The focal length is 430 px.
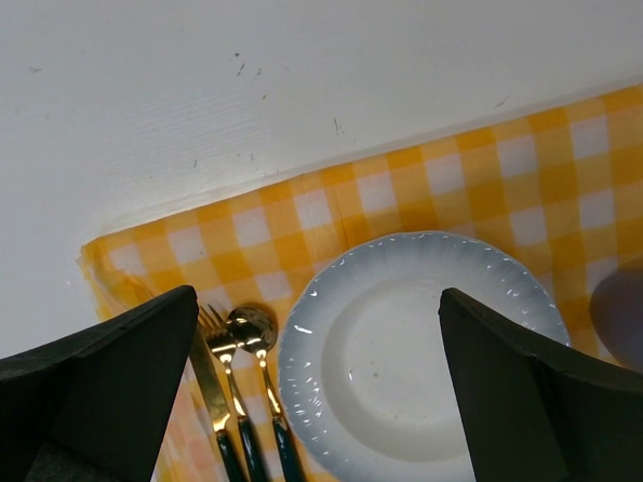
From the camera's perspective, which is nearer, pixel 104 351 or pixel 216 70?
pixel 104 351

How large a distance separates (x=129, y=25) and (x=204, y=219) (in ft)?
0.540

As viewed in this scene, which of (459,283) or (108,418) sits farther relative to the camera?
(459,283)

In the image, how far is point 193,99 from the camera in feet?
1.085

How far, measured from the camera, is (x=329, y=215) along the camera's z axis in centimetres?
31.2

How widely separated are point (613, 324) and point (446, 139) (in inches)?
6.60

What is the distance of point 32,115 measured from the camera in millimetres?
348

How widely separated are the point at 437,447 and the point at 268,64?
12.57 inches

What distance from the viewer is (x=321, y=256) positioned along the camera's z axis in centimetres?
31.7

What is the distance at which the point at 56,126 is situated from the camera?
1.139 feet

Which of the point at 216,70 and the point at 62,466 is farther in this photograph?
the point at 216,70

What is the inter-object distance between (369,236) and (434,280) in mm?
57

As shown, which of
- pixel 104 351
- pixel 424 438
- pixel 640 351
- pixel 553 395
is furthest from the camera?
pixel 424 438

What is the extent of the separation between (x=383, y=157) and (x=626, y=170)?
0.558ft

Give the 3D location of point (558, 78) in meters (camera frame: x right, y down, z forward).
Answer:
(0.170, -0.117, 0.298)

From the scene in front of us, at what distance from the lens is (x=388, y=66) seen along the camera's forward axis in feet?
1.019

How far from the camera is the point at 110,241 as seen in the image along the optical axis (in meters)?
0.323

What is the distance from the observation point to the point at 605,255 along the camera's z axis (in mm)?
304

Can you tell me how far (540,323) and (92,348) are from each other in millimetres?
283

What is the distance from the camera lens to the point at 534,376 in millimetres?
75

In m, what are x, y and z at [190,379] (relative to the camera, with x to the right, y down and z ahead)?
(-0.109, 0.115, 0.354)

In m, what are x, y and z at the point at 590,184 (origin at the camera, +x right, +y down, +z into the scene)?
(0.190, -0.040, 0.292)

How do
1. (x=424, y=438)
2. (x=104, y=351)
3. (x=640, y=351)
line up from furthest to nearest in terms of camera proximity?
(x=424, y=438), (x=640, y=351), (x=104, y=351)
